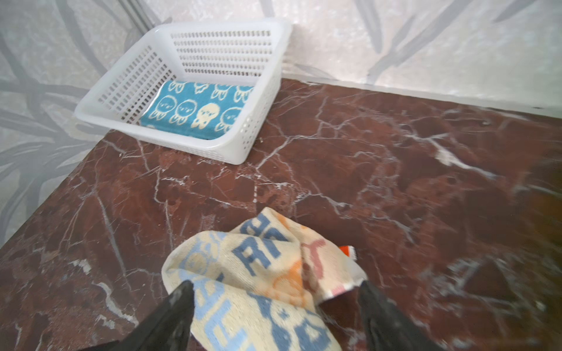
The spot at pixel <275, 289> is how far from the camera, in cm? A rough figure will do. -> 20 cm
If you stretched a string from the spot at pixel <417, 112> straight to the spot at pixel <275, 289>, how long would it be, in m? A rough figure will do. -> 0.33 m
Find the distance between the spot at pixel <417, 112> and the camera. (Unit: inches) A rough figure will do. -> 13 in
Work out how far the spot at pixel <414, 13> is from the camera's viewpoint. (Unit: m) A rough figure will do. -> 0.28 m
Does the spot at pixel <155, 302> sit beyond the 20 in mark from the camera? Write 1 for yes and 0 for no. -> 0
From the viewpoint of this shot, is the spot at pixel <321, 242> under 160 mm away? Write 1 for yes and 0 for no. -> 0
